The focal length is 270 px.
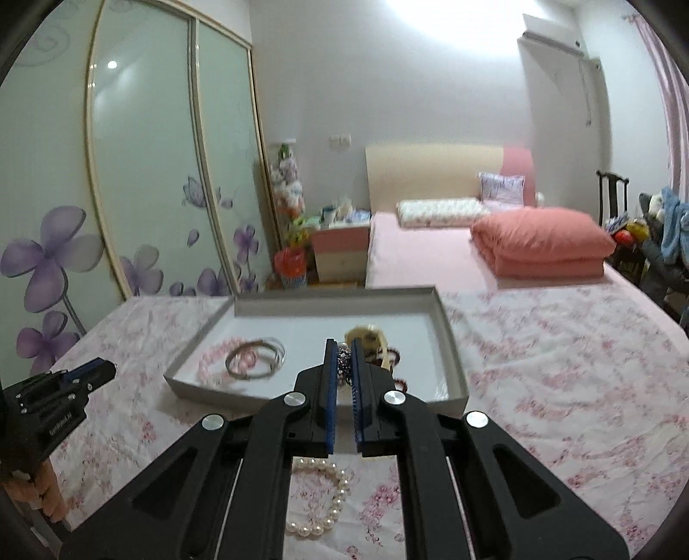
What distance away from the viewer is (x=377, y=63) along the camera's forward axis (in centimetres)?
161.7

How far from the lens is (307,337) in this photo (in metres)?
0.35

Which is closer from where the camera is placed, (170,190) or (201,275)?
(170,190)

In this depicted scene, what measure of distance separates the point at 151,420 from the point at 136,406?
44 millimetres

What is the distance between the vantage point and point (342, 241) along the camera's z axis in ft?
6.46

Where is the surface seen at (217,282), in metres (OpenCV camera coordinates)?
(-0.792, 0.017, 1.529)

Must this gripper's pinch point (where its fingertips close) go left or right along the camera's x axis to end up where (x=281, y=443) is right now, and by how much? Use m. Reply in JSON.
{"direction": "left", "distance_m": 0.017}

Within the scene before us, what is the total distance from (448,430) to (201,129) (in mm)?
1727

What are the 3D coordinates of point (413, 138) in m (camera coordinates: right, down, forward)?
(0.557, -1.136, 1.870)

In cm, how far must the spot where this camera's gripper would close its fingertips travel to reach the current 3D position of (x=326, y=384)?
4.4

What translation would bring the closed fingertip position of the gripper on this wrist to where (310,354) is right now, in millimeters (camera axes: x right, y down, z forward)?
(-42, 55, 189)

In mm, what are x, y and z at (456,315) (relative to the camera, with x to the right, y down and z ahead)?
(158, 50, 351)

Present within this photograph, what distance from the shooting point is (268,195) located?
2.21 meters

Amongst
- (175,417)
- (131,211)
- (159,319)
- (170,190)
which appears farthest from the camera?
(170,190)

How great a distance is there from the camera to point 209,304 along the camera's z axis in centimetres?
47.2

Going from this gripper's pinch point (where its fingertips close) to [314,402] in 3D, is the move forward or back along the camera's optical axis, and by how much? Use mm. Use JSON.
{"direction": "back", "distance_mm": 51}

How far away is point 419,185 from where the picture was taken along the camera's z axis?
196.5cm

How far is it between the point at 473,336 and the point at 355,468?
21.5 cm

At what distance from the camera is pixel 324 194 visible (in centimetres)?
217.2

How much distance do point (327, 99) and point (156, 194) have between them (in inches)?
60.92

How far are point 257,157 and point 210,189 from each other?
2.549 ft

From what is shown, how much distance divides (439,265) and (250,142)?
1725 mm

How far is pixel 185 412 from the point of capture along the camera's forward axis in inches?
9.25

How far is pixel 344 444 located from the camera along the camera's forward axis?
0.657 ft

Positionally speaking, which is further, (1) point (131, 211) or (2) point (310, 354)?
(1) point (131, 211)

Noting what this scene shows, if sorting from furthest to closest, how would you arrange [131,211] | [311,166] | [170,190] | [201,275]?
1. [311,166]
2. [201,275]
3. [170,190]
4. [131,211]
